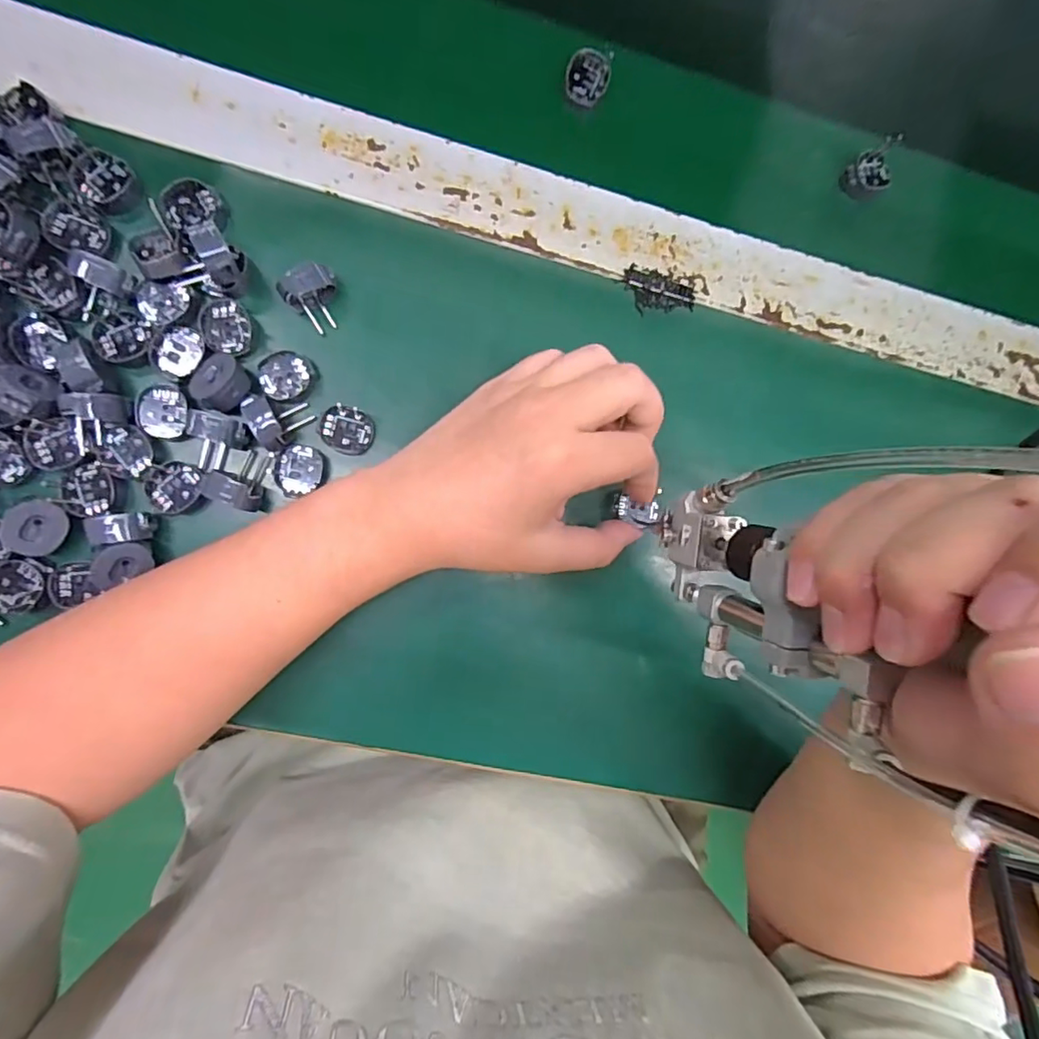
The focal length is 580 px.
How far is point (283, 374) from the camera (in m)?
0.30
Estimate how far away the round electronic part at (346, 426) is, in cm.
31.7
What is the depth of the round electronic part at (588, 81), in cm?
34.3
